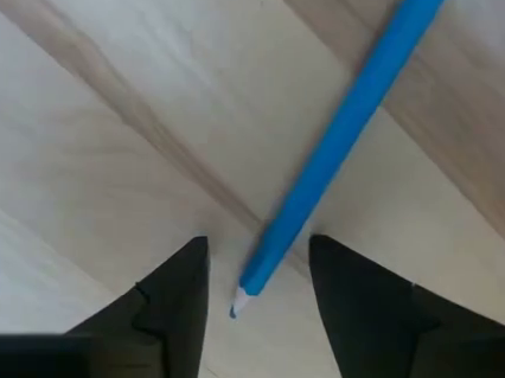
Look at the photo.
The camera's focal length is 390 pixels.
The gripper-frame move from the fingertips to the blue pencil @ (409, 24) is 1.1 inches right, 2.4 inches up and 0.5 inches back.
